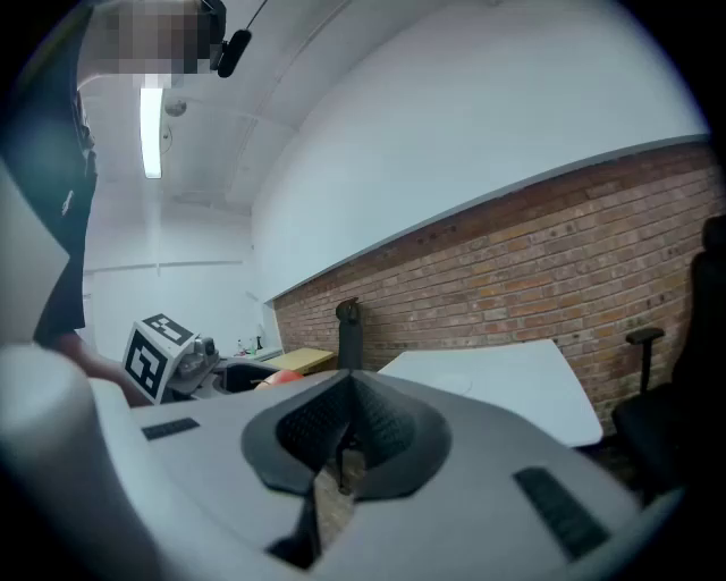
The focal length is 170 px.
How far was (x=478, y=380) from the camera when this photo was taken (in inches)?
19.68

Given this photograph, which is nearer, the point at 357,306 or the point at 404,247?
the point at 404,247

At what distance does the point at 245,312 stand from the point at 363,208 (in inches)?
84.03

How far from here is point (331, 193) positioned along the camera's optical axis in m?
1.12

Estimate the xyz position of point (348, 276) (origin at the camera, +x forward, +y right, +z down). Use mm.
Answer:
(1283, -98, -100)

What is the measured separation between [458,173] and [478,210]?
203mm

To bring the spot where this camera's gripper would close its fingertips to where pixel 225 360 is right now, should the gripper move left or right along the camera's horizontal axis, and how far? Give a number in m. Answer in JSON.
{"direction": "left", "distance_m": 0.187}

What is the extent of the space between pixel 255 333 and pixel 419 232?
2348mm

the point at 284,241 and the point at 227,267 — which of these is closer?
the point at 284,241

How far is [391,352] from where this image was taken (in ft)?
3.57

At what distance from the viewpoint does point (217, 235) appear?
6.615ft

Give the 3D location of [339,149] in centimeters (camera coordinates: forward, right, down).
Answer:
(103.5, -15.9, -101.5)

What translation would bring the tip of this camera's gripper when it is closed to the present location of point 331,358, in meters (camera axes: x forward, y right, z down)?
(1.374, -0.264, 0.565)

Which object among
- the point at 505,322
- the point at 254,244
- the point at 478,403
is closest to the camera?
the point at 478,403

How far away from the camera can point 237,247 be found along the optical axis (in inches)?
86.52

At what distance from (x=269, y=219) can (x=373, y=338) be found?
1.84 meters

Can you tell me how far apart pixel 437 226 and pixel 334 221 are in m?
0.68

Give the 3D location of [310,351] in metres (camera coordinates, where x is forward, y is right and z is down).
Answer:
(1.644, -0.521, 0.623)

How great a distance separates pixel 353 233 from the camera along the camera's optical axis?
3.387 feet

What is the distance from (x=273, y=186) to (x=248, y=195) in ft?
2.49

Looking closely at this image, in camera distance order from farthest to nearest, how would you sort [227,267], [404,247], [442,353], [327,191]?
[227,267]
[327,191]
[404,247]
[442,353]

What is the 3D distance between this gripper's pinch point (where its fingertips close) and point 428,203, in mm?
825

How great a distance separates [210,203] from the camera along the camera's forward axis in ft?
6.42

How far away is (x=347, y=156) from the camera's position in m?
0.99

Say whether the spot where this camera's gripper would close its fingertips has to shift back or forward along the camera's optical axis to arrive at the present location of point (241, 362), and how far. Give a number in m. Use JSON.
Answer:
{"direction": "forward", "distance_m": 0.095}

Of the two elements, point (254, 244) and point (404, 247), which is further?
point (254, 244)

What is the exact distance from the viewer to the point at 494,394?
0.40 meters
